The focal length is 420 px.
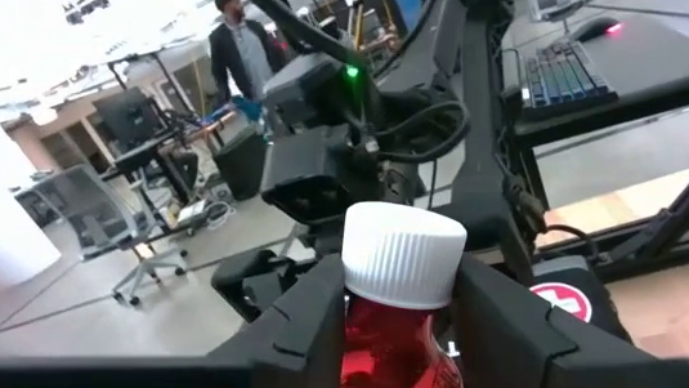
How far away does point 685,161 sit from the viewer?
1.95 m

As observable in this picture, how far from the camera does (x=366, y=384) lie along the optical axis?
9.1cm

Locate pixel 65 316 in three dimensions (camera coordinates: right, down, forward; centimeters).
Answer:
(-248.6, 109.1, 379.1)

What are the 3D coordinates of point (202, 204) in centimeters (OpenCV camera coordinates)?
(-149.2, 10.9, 447.5)

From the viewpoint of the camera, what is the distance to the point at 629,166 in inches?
84.18

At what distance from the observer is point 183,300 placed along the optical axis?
121.15 inches

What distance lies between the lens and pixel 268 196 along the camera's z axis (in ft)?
0.75

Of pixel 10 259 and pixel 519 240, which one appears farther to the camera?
pixel 10 259

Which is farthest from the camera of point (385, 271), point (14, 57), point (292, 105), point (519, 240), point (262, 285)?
point (14, 57)

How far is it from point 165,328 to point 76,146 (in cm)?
316.9

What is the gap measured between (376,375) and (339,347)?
1.3cm

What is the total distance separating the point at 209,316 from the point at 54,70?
12.056ft

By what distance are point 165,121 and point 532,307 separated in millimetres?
4789

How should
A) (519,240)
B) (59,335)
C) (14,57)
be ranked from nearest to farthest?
(519,240) → (59,335) → (14,57)

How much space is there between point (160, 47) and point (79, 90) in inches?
39.69

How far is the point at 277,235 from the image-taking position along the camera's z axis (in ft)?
11.02

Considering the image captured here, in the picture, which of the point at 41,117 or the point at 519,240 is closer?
the point at 519,240

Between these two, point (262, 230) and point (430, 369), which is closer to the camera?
point (430, 369)

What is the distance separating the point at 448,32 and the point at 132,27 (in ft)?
17.46

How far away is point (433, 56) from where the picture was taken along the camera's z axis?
13.97 inches

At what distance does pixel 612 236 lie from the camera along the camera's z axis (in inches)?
18.95

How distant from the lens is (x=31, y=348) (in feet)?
11.37

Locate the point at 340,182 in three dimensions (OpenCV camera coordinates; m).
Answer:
(-0.002, -0.006, 0.220)
